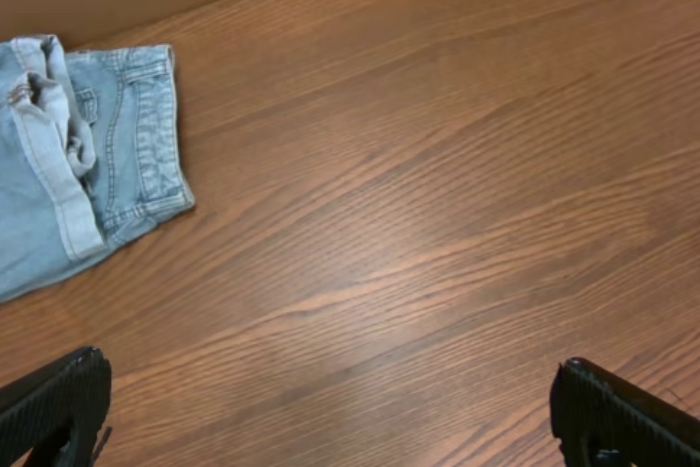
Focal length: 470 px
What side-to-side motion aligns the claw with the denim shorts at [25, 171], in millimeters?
Probably 282 millimeters left.
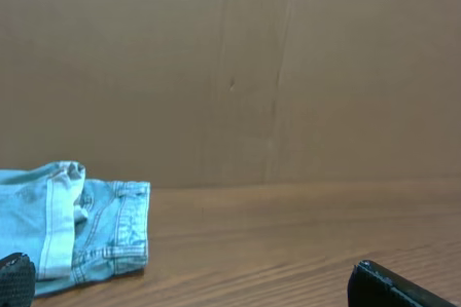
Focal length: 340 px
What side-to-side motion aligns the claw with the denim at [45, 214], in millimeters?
Probably 185 millimeters left.
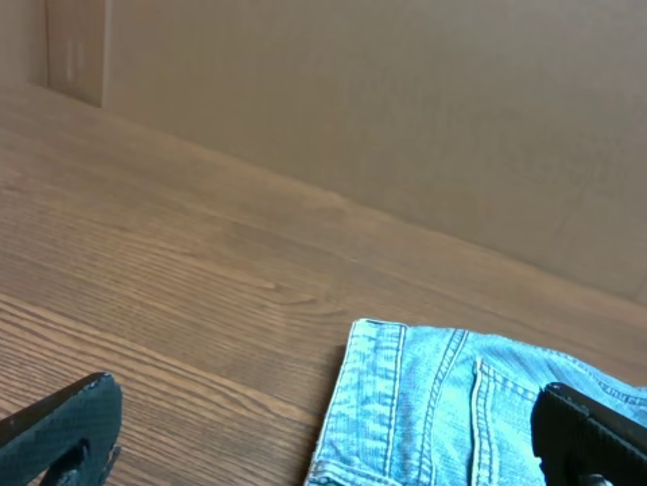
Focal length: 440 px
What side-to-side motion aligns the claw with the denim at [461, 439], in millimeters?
Probably 79 millimeters right.
